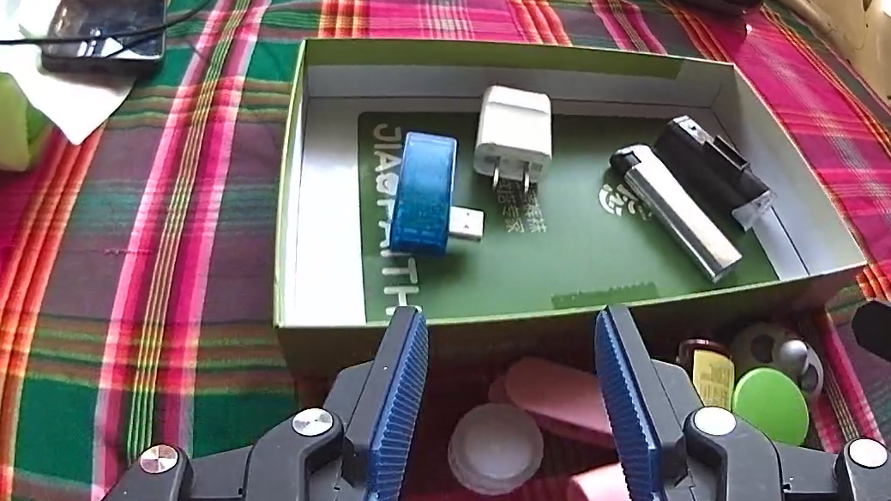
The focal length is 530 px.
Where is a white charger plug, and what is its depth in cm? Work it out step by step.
Position in the image: (514, 134)
Edges: (477, 133), (551, 144)
Size in pixels = √((551 − 477)² + (144 − 133)²) = 75 px
Real size ≈ 3.3 cm
Distance = focal length × real size ÷ size in pixels = 530 × 3.3 ÷ 75 = 23.3 cm
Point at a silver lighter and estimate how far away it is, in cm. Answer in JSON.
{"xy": [672, 215], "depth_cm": 23.1}
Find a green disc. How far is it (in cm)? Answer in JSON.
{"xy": [771, 404], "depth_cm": 15.2}
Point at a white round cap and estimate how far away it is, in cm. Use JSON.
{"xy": [496, 447], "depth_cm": 14.2}
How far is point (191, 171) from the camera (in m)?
0.206
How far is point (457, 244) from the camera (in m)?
0.208
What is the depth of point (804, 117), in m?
0.349
